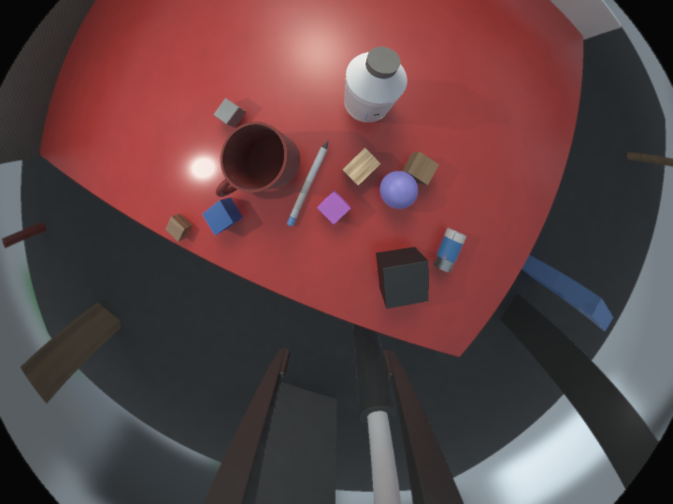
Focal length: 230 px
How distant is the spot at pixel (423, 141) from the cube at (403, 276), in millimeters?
197 millimeters
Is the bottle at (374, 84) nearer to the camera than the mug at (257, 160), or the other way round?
the bottle
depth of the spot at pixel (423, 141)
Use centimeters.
29.5 centimeters
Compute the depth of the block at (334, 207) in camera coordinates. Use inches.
11.7 inches
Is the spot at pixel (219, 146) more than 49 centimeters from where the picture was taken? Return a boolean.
false
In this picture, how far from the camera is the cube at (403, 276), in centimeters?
29.5 centimeters
